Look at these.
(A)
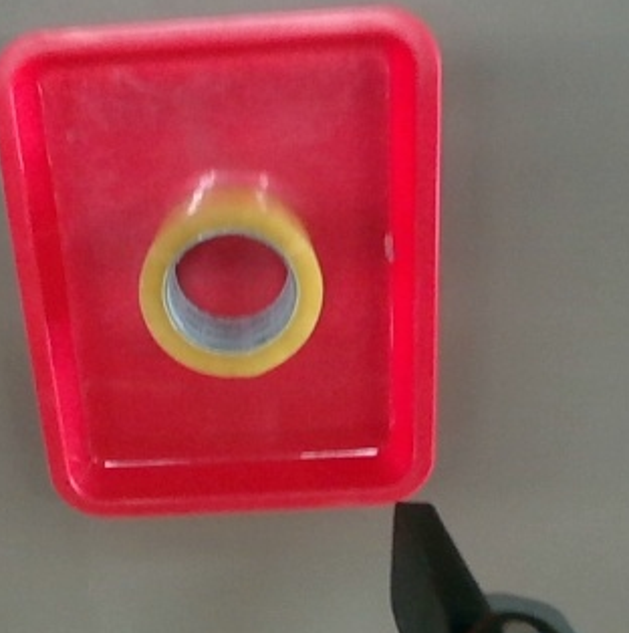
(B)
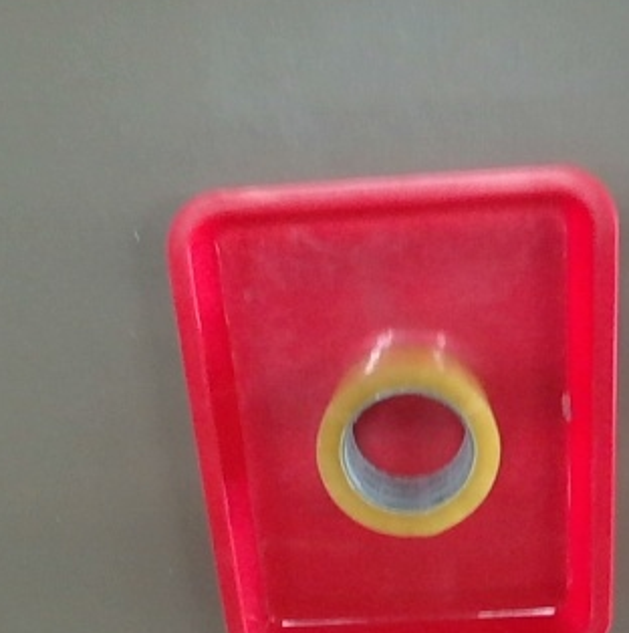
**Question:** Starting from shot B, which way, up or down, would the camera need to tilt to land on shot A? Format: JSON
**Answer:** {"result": "down"}

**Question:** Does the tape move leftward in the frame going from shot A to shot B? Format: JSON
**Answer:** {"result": "no"}

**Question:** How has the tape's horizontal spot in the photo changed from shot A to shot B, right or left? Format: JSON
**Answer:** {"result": "right"}

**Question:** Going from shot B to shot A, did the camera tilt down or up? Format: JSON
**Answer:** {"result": "down"}

